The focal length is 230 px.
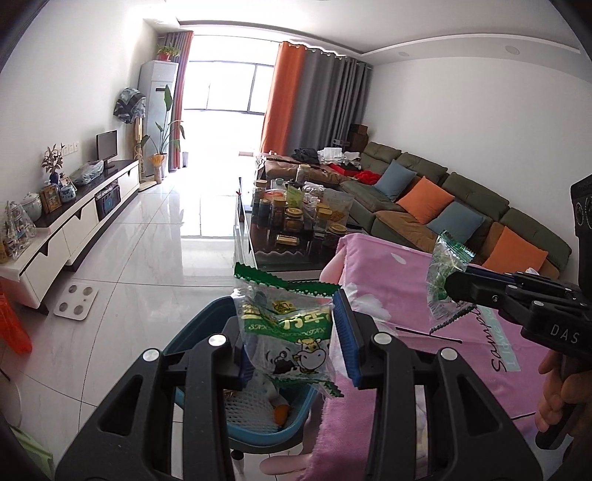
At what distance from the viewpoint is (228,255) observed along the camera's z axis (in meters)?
1.603

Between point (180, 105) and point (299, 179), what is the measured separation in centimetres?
234.5

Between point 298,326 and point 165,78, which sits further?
point 165,78

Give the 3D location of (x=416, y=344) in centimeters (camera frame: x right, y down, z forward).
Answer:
(16.3, 14.6, 25.9)

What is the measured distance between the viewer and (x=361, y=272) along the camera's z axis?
1.326 ft

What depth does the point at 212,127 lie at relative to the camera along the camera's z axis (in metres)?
3.838

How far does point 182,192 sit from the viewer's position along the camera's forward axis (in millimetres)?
2479

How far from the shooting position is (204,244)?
65.36 inches

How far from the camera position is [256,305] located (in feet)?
0.304

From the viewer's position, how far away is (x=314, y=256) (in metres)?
1.001

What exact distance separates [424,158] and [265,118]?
2.442 metres

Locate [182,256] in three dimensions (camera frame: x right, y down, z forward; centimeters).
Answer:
(-81.8, 12.9, 146.1)

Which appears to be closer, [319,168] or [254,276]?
[254,276]

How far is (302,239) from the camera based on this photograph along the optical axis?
1118mm

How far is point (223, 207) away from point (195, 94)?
2.928m

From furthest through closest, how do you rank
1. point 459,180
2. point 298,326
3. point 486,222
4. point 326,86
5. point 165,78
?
point 326,86 → point 165,78 → point 459,180 → point 486,222 → point 298,326

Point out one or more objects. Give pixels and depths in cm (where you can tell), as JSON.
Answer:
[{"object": "blue bin", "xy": [259, 426]}, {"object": "snack wrapper", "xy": [285, 333], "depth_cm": 8.9}]

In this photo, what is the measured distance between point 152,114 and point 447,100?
3.664 meters
